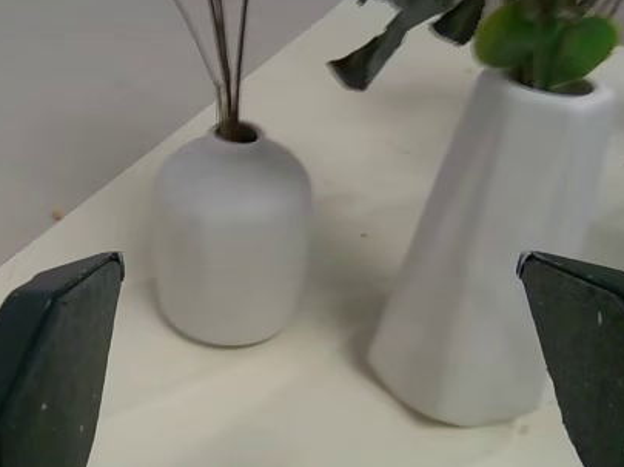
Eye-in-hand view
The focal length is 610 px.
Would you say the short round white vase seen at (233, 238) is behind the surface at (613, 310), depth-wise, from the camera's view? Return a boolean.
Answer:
True
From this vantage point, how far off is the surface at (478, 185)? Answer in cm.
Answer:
21.5 cm
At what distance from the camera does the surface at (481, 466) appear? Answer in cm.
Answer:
25.1 cm
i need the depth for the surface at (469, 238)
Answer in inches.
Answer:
8.8 in
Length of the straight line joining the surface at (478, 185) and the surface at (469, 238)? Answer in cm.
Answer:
2.0 cm
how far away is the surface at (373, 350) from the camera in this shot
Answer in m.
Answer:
0.266 m
